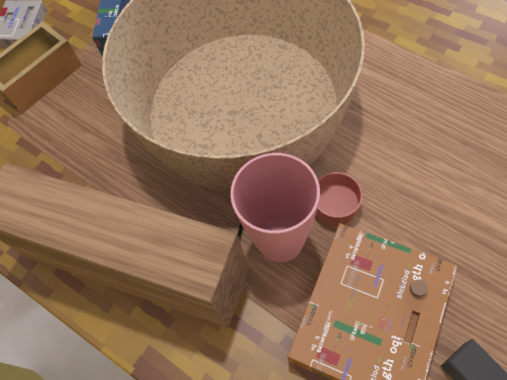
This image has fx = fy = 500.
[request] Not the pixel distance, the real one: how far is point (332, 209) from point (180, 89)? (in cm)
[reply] 23.1
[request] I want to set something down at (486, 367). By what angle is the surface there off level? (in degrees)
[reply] 0
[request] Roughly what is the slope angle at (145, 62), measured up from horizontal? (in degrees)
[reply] 78
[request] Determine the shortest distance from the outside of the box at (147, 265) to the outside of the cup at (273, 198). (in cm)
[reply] 0.8
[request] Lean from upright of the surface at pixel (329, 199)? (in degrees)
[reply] 90
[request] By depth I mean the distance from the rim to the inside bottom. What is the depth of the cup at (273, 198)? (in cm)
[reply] 10.3
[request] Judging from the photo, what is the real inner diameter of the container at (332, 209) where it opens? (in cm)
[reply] 4.5
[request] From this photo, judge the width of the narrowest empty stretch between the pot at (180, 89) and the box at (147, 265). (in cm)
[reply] 5.3
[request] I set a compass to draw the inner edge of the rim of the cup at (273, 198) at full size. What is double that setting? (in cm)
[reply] 6.6
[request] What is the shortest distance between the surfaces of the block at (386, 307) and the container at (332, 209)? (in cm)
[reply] 0.7
